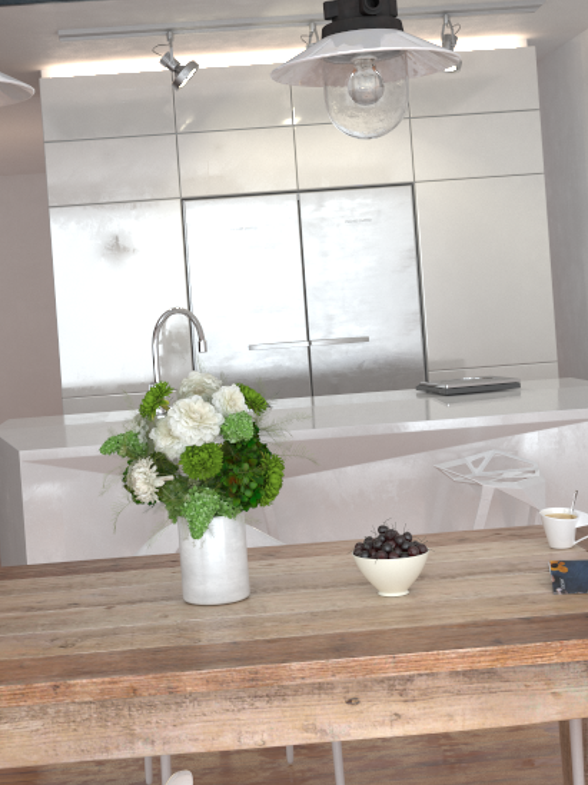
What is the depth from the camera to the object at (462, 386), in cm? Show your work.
Edge pixels: (417, 390), (519, 381)
Actual size across the line of sight ~ 39.6 cm
Size in pixels = sqrt((519 - 417)**2 + (390 - 381)**2) = 102 px
Focal length ~ 1270 px
Distance from the camera = focal length * actual size / size in pixels = 1270 * 39.6 / 102 = 493.1 cm
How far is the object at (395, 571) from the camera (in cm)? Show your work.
Edge pixels: (353, 561), (428, 556)
Actual size across the line of sight ~ 14.1 cm
Size in pixels = sqrt((428 - 353)**2 + (561 - 556)**2) = 75 px
Distance from the camera = focal length * actual size / size in pixels = 1270 * 14.1 / 75 = 238.8 cm
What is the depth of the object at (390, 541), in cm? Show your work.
Edge pixels: (353, 550), (427, 548)
Actual size across the line of sight ~ 14.1 cm
Size in pixels = sqrt((427 - 353)**2 + (550 - 548)**2) = 74 px
Distance from the camera = focal length * actual size / size in pixels = 1270 * 14.1 / 74 = 242.0 cm
